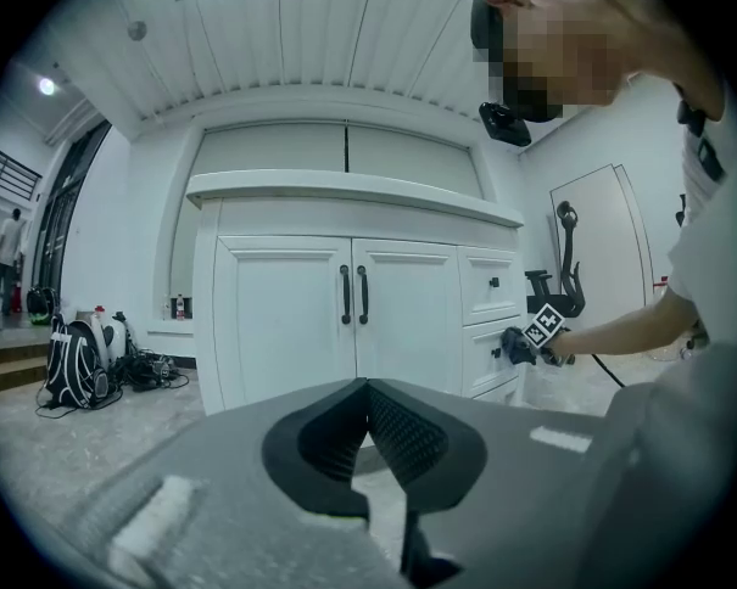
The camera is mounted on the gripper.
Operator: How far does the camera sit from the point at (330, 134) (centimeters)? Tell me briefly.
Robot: The camera is separated from the point at (330, 134) by 153.1cm.
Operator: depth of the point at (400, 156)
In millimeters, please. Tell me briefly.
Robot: Relative to the camera, the point at (400, 156) sits at a depth of 1685mm.
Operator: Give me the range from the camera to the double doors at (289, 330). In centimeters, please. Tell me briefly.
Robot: The depth of the double doors at (289, 330) is 33.8cm.
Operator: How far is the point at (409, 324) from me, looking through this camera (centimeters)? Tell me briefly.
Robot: The range from the camera to the point at (409, 324) is 41.4cm.
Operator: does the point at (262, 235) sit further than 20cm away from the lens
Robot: yes
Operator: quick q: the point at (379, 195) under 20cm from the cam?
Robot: no
